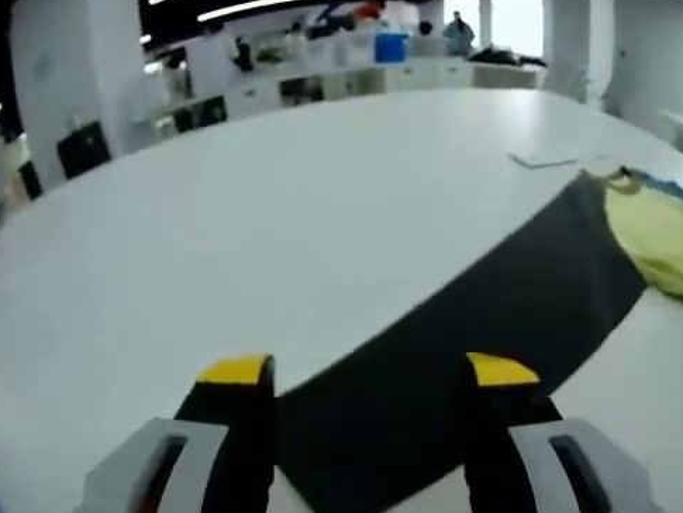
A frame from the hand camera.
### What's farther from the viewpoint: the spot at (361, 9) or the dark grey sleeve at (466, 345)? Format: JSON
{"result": "spot at (361, 9)"}

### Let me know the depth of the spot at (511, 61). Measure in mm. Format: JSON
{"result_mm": 1996}

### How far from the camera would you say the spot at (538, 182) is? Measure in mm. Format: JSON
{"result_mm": 314}

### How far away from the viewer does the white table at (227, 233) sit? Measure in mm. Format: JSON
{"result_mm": 307}

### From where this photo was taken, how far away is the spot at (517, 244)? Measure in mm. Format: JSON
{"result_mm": 234}

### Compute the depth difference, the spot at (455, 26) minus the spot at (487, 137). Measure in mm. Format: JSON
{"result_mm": 3059}

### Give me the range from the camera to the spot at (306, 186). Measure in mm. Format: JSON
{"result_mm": 367}

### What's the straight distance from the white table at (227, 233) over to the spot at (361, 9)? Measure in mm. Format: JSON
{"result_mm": 6844}

